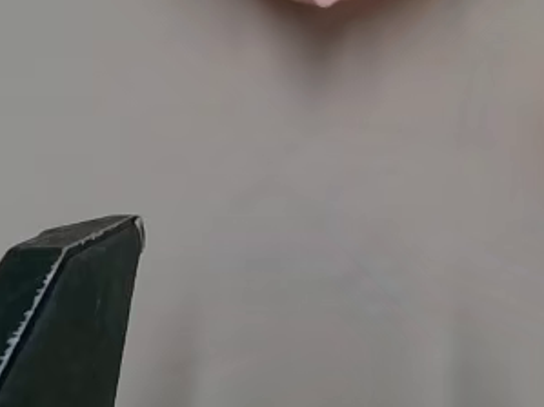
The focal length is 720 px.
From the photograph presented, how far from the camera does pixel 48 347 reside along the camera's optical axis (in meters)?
0.07

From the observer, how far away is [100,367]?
0.09 metres

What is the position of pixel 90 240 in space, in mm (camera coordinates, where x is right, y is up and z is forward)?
(-21, -4, 85)

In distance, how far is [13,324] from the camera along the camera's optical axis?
0.217 ft

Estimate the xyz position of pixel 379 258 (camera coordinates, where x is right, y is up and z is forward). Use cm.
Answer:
(3.1, -1.6, 20.6)

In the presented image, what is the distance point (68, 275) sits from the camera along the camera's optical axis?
0.07 m

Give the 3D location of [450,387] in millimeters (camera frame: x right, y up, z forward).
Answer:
(49, -51, 194)

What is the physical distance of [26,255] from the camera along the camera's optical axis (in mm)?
76

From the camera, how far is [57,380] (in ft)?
0.23

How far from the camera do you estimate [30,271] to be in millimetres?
73

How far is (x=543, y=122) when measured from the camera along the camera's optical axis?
0.24 m

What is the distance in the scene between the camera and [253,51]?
0.737 feet
